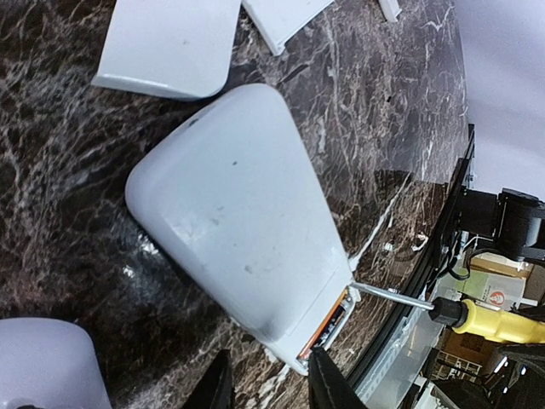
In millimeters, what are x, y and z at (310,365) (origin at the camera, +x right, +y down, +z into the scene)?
(16, 55, 90)

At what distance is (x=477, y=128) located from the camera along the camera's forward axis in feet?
1.473

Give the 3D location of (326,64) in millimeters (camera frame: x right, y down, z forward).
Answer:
(28, -63, 119)

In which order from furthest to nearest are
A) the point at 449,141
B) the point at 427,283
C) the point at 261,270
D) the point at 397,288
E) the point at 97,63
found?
the point at 427,283, the point at 449,141, the point at 397,288, the point at 261,270, the point at 97,63

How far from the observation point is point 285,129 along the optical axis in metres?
0.084

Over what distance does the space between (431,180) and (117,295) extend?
0.289m

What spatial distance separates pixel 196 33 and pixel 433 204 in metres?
0.300

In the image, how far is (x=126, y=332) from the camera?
79 millimetres

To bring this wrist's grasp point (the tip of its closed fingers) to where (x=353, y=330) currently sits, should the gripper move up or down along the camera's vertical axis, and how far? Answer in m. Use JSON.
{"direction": "down", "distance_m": 0.038}

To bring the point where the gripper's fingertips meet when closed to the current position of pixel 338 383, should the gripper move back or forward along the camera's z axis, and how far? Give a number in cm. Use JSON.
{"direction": "back", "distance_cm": 2.5}

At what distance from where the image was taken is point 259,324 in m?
0.093

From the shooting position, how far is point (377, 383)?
28.6 cm

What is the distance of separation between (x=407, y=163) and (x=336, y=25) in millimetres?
127

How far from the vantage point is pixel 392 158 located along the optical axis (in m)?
0.182

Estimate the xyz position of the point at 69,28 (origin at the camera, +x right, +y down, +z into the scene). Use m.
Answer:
(-0.048, -0.044, 0.052)

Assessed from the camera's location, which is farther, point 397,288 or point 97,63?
point 397,288

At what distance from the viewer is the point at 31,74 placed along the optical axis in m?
0.049

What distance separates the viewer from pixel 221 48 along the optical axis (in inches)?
2.86

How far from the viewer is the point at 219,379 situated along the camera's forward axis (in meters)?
0.070

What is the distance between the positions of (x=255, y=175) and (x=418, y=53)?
0.697 ft

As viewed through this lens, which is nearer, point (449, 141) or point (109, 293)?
point (109, 293)

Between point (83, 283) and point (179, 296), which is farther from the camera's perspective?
point (179, 296)

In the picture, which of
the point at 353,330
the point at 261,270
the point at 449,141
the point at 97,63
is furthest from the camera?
the point at 449,141

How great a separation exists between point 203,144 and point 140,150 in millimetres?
20

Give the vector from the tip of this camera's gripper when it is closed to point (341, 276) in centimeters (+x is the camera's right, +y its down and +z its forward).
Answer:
(3.2, -2.2, 3.4)

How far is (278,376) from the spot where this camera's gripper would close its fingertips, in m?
0.062

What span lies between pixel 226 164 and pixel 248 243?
2.4cm
